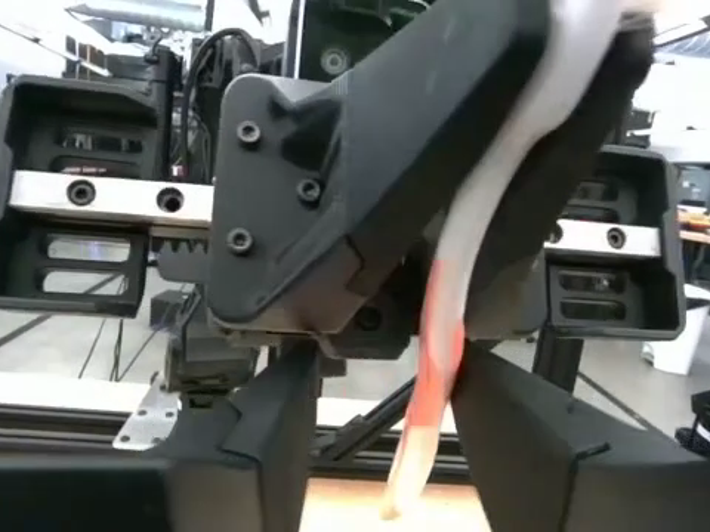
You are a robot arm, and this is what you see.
[request] Tell me the depth offset from the surface at (389, 312) to the surface at (373, 33).
[reply] 2.7 centimetres farther.
[request] Which is further into the scene, the surface at (290, 395) or the surface at (11, 274)?
[reply] The surface at (11, 274), it's more distant.
[request] Measure how much further back the surface at (681, 362) is relative to the surface at (548, 348).
[reply] 287.1 centimetres more distance.
[request] distance from camera to the surface at (179, 231)?
[reply] The surface at (179, 231) sits about 10.6 centimetres away.
[request] Distance between the surface at (290, 395) and the surface at (548, 348) please
[reply] About 49.4 centimetres apart.
